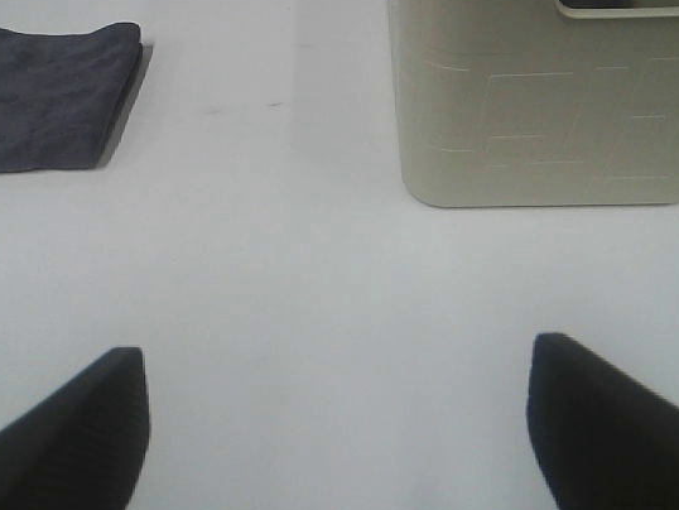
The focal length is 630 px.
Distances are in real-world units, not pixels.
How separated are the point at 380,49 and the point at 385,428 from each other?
37.1 centimetres

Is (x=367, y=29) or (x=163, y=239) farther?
(x=367, y=29)

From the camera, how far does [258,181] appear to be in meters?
0.498

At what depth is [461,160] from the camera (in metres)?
0.427

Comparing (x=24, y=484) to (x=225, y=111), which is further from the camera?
(x=225, y=111)

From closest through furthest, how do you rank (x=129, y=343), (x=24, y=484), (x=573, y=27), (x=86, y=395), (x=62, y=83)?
(x=24, y=484) → (x=86, y=395) → (x=573, y=27) → (x=129, y=343) → (x=62, y=83)

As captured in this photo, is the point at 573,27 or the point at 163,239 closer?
the point at 573,27

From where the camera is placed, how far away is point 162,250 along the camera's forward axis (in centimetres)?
45.9

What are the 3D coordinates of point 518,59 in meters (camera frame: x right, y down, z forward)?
(0.101, -0.110, 0.354)

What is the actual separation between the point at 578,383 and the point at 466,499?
10.81 inches

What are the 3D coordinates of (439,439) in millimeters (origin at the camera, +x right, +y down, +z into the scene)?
(57, 105, 369)

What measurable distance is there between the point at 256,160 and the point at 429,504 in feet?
0.951

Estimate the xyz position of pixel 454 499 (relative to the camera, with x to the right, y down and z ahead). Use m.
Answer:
(0.062, 0.131, 0.351)

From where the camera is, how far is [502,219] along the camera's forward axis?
46.7 cm

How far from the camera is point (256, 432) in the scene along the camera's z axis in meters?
0.376

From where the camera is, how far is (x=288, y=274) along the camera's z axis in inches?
17.44

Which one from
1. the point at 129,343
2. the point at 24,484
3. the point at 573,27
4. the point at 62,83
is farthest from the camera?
the point at 62,83

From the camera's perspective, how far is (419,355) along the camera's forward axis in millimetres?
402

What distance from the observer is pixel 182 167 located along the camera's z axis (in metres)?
0.510

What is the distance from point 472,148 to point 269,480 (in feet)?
0.787

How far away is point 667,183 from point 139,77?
0.452 metres

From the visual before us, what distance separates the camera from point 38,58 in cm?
57.2

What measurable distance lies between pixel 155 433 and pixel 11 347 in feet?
0.392
